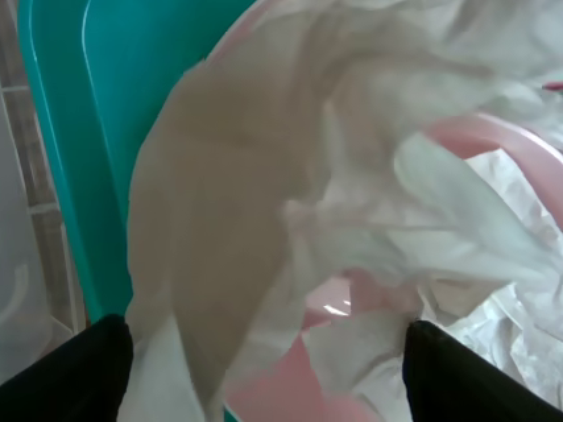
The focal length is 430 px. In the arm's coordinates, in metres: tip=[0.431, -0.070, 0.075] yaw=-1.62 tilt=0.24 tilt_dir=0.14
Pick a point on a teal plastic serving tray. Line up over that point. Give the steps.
Teal plastic serving tray: at (128, 8)
Spot straight below the gripper: (275, 228)
Error right in the image: about -0.054 m
Error up in the image: about 0.081 m
Image right, in the arm's axes = (cos(yaw), sin(yaw)) = (cos(-1.62), sin(-1.62)) = (-0.049, -0.999)
Image up, in the arm's axes = (-sin(yaw), cos(yaw)) = (0.999, -0.049)
Move = error right * image right + error up * image up = -0.054 * (-0.049, -0.999) + 0.081 * (0.999, -0.049) = (0.084, 0.050) m
Goal = tip + move = (0.431, -0.070) + (0.084, 0.050) = (0.515, -0.020) m
Length of the move = sqrt(0.084^2 + 0.050^2) = 0.098 m
Lined up before moving (within 0.02 m)? 0.098 >= 0.02, so no
